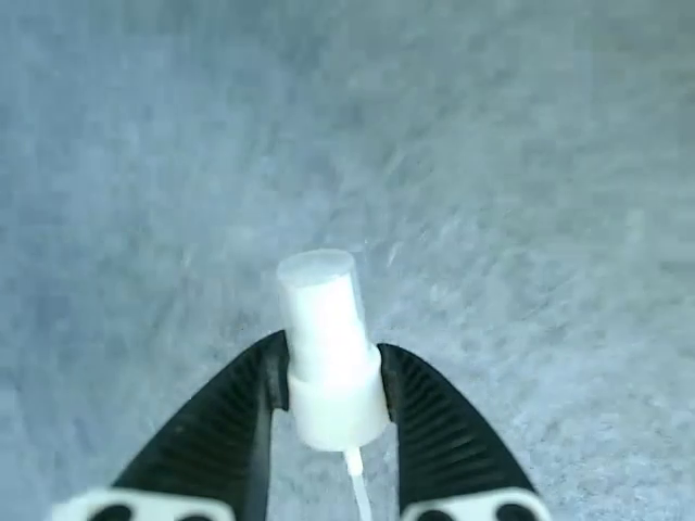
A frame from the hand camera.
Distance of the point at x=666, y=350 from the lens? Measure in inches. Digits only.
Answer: 7.8
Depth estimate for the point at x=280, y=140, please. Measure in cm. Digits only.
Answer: 16.9
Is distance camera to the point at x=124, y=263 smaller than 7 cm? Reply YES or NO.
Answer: NO.
